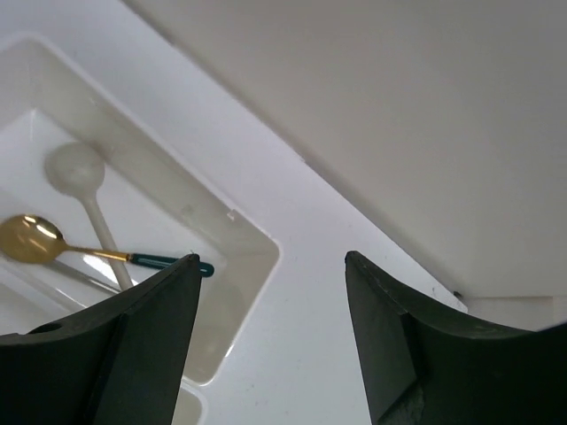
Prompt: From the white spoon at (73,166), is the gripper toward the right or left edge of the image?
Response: right

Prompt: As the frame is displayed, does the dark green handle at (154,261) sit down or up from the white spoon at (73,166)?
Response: down

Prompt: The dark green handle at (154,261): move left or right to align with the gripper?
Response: right

